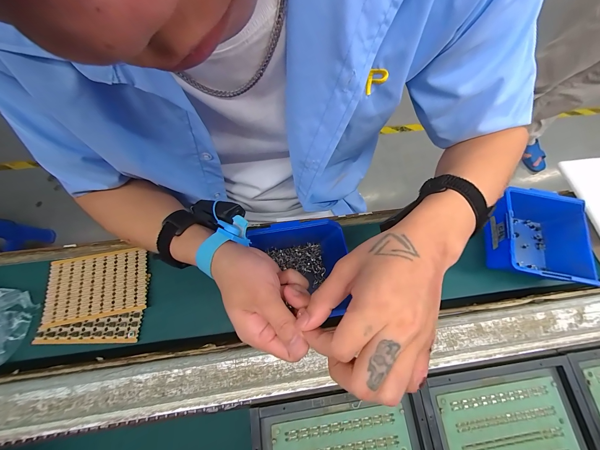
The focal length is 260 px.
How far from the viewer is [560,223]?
38.4cm

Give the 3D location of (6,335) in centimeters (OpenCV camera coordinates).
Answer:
(-37.3, 14.1, 32.6)

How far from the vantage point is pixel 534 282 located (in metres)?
0.390

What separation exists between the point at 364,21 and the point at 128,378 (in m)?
0.378

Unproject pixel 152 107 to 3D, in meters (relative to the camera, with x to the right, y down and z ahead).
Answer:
(-0.138, -0.110, 0.240)

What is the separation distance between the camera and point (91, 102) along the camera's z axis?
0.211m

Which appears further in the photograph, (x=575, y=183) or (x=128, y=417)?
(x=575, y=183)

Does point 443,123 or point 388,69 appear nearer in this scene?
point 388,69

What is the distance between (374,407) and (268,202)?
1.021 feet

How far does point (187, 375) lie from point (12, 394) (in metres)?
0.166

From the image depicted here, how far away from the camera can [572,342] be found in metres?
0.302

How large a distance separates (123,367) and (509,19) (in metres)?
0.466

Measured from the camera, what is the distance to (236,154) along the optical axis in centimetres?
32.8

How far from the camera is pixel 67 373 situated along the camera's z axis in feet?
0.867

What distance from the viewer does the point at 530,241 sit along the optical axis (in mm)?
406

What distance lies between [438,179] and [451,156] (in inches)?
3.16

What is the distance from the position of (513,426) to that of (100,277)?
20.87 inches

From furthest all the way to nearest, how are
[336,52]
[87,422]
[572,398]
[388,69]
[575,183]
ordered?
1. [575,183]
2. [572,398]
3. [87,422]
4. [388,69]
5. [336,52]

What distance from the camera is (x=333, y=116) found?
0.223 m

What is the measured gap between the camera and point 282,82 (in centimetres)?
22.0

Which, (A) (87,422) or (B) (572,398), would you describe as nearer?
(A) (87,422)

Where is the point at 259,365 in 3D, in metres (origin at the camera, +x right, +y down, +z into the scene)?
(-0.043, 0.149, 0.272)

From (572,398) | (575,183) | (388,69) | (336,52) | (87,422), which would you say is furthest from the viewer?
(575,183)
